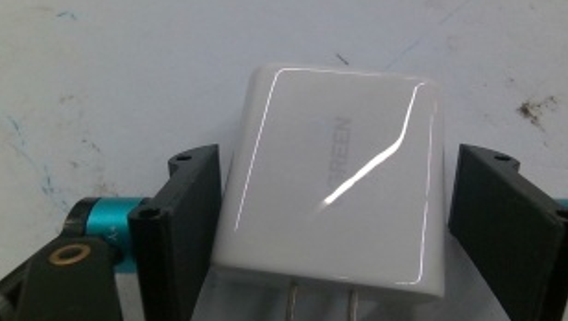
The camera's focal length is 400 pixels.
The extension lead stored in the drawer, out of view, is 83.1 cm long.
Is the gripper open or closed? The gripper is open, with its jaws spread apart.
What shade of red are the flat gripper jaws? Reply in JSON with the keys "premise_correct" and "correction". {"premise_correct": false, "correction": "The flat gripper jaws are black, not red."}
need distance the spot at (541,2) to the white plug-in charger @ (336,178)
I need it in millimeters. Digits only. 110
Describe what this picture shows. A glossy white plug-in charger with two metal prongs lies on a scuffed pale surface between two black gripper jaws.
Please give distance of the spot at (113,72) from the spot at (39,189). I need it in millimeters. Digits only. 41
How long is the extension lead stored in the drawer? 83.1 cm long
